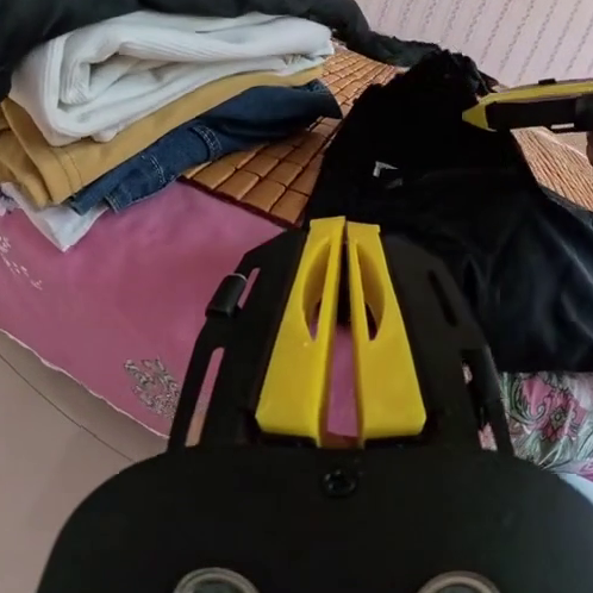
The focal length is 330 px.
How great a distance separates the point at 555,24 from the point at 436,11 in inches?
36.79

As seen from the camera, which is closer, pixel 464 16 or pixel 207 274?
pixel 207 274

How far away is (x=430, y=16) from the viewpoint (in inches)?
67.12

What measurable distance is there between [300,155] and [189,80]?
198 millimetres

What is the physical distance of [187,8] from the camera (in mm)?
171

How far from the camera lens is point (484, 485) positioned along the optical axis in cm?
4.9

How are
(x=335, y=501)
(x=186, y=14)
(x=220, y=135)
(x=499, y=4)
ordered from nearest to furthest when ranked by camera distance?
(x=335, y=501)
(x=186, y=14)
(x=220, y=135)
(x=499, y=4)

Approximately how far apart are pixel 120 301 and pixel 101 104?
6.86 inches

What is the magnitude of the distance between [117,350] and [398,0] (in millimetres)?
2713

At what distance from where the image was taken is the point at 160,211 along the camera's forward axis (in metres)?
0.32

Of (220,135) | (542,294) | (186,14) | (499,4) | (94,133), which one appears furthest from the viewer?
(499,4)

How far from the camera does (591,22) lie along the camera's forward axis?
1.20 m

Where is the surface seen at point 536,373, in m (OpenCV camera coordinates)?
(0.227, 0.087, 0.273)

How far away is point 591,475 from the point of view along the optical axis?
272 mm

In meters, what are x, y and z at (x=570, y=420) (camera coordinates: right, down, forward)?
(0.270, 0.147, 0.264)

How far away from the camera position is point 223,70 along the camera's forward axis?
0.27 meters

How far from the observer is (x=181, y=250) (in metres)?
0.30

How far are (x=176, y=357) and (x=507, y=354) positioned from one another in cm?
30.2

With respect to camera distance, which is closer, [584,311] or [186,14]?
[186,14]

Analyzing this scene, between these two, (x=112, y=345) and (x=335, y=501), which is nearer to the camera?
(x=335, y=501)

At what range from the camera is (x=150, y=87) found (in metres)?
0.23

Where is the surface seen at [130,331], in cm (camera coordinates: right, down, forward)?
(-16.3, 4.0, 31.6)

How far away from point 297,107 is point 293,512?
42.5 centimetres
